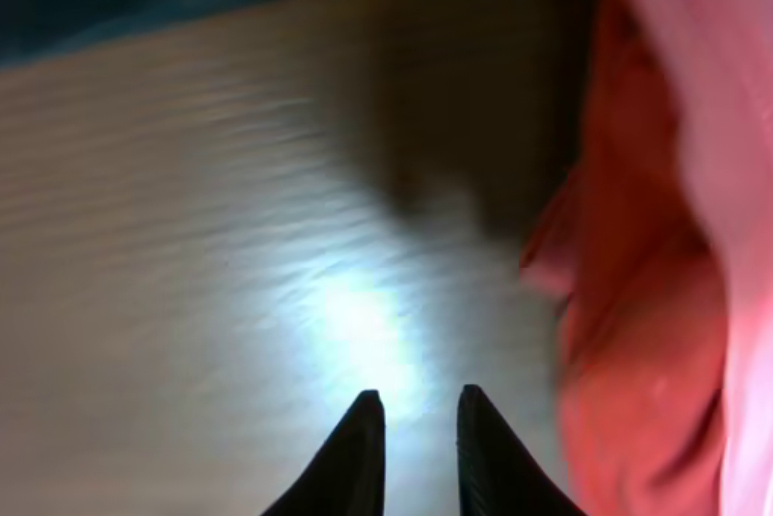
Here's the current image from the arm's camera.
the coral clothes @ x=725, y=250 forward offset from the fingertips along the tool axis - 2 centimetres
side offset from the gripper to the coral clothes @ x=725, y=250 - 6 centimetres right
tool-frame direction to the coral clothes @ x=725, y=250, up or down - up
